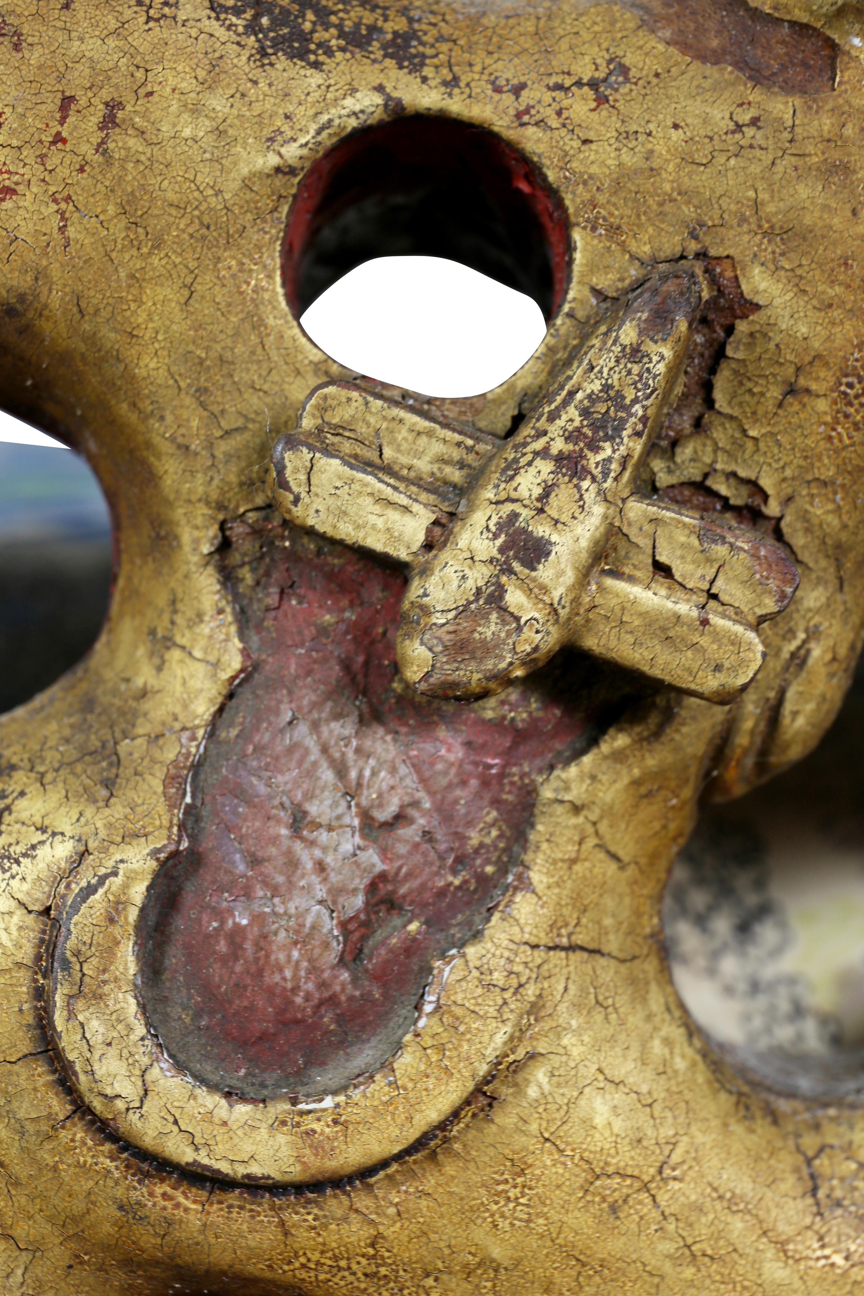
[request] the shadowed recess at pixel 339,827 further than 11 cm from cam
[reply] Yes.
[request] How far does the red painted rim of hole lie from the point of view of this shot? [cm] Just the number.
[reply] 20.5
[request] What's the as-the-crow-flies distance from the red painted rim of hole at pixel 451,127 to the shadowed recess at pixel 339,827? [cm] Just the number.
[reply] 8.1
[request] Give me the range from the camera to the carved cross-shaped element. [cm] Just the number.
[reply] 18.8
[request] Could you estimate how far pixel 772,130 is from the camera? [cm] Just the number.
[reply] 20.2
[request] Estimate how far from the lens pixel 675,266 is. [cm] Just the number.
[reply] 20.2
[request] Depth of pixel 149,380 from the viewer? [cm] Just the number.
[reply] 20.7
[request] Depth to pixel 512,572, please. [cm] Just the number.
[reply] 18.8
